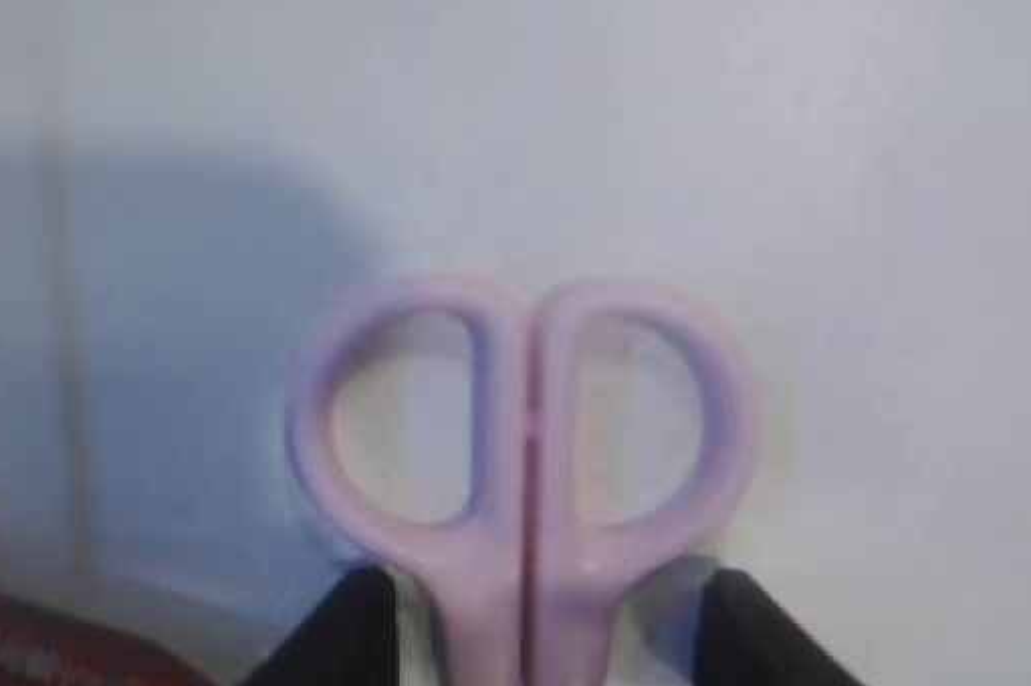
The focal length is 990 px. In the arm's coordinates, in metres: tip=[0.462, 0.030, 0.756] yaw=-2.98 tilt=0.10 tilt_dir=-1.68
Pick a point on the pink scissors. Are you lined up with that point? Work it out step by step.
Pink scissors: at (529, 580)
Going straight down, the gripper lands at: (545, 642)
Offset right in the picture ≈ -0.003 m
Offset up in the picture ≈ 0.014 m
Picture right, in the arm's axes = (cos(yaw), sin(yaw)) = (cos(-2.98), sin(-2.98)) = (-0.987, -0.161)
Picture up, in the arm's axes = (-sin(yaw), cos(yaw)) = (0.161, -0.987)
Move = offset right × picture right + offset up × picture up = -0.003 × (-0.987, -0.161) + 0.014 × (0.161, -0.987) = (0.005, -0.013) m
New position = tip + move = (0.462, 0.030) + (0.005, -0.013) = (0.467, 0.017) m
Length of the move = √(0.005² + (-0.013)²) = 0.014 m
Lined up (within 0.02 m)? 0.014 < 0.02, so yes
